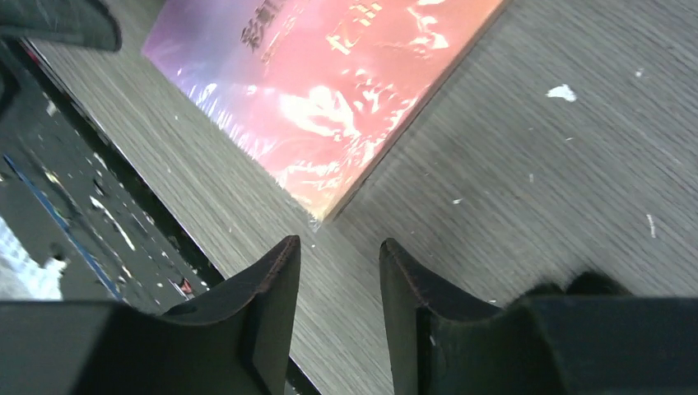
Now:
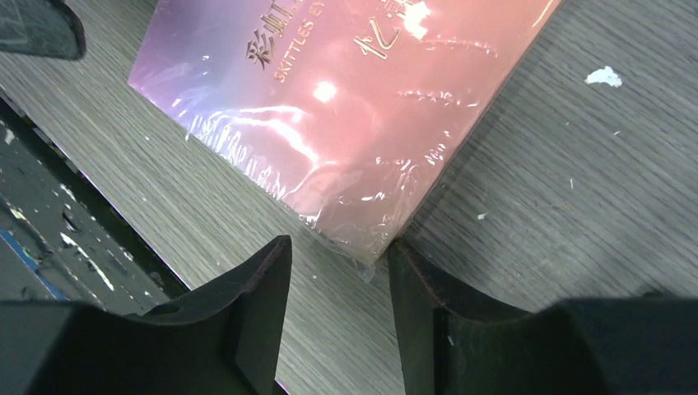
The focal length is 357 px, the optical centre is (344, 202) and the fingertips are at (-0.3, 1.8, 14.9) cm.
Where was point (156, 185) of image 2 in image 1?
[181, 159]
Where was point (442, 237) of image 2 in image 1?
[423, 217]
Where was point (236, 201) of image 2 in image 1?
[250, 177]
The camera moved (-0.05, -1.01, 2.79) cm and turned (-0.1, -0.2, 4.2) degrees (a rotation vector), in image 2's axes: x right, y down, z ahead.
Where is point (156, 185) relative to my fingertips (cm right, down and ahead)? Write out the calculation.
Same point in image 1: (181, 159)
Lens distortion: small
With the camera's turn undone = (181, 159) rotated by (0.1, 0.2, -4.2) degrees = (180, 170)
Disparity in x = 180 − 156 = 24 px
Pixels from centre = 180 − 344 = -164 px
Depth = (focal length × move right − pixels from centre × move ahead) ÷ disparity = (357 × (-0.05) − (-164) × 2.79) ÷ 24 = (-17.85 − (-457.56)) ÷ 24 = 439.71 ÷ 24 = 18.3 cm
Right of the camera = (x − centre x) × depth ÷ focal length = (156 − 344) × 18.3 ÷ 357 = -9.6 cm
Down from the camera = (y − centre y) × depth ÷ focal length = (185 − 202) × 18.3 ÷ 357 = -0.9 cm
From the fingertips = (right, down, depth) − fingertips = (-9.6, -0.9, 18.3) − (-0.3, 1.8, 14.9) = (-9.3, -2.7, 3.4) cm
Between the fingers? no
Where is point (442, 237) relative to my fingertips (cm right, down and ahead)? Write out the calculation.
Same point in image 1: (423, 217)
Lens distortion: small
With the camera's turn undone = (423, 217) rotated by (0.1, 0.2, -4.2) degrees = (425, 211)
Disparity in y = 211 − 237 = -26 px
Pixels from centre = 211 − 202 = 9 px
Depth = (focal length × move down − pixels from centre × move ahead) ÷ disparity = (357 × (-1.01) − 9 × 2.79) ÷ (-26) = (-360.57 − 25.11) ÷ (-26) = -385.68 ÷ (-26) = 14.8 cm
Right of the camera = (x − centre x) × depth ÷ focal length = (442 − 344) × 14.8 ÷ 357 = 4.1 cm
Down from the camera = (y − centre y) × depth ÷ focal length = (237 − 202) × 14.8 ÷ 357 = 1.5 cm
From the fingertips = (right, down, depth) − fingertips = (4.1, 1.5, 14.8) − (-0.3, 1.8, 14.9) = (4.4, -0.3, -0.1) cm
Between the fingers? maybe
